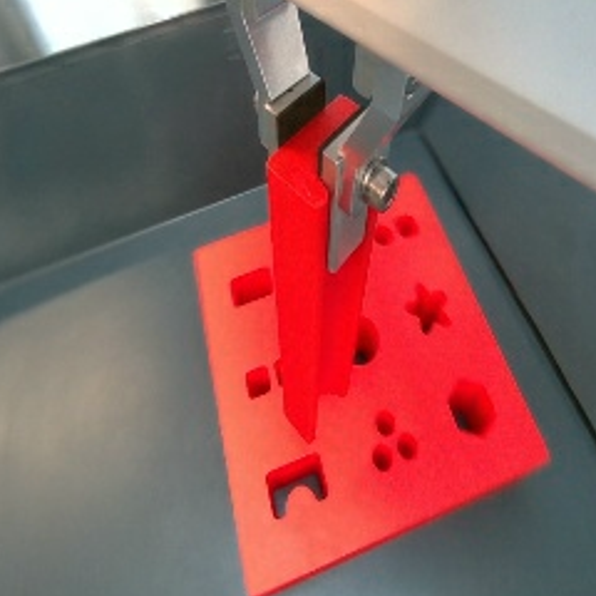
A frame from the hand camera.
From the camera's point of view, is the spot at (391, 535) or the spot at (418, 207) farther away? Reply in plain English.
The spot at (418, 207) is farther.
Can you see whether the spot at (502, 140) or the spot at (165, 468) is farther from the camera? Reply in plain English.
That would be the spot at (502, 140).
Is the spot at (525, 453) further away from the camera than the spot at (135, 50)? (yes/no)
no
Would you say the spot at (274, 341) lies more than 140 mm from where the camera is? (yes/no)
yes
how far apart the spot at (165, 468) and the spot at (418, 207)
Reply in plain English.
Estimated: 296 mm.
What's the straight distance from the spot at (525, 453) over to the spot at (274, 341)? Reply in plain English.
They're about 200 mm apart.
